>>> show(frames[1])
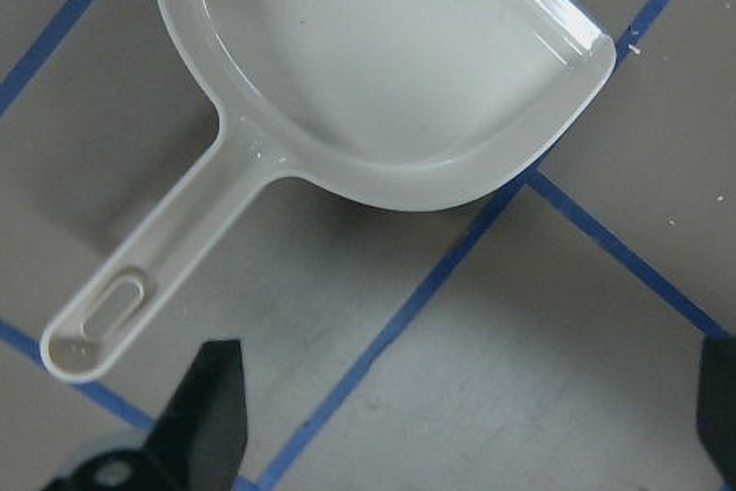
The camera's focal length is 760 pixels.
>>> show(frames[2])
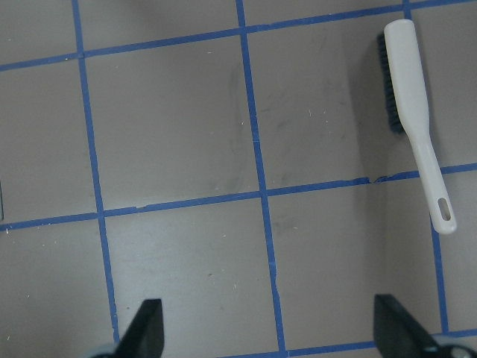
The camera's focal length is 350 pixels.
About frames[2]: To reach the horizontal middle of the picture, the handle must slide left.
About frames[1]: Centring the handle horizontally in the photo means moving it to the right.
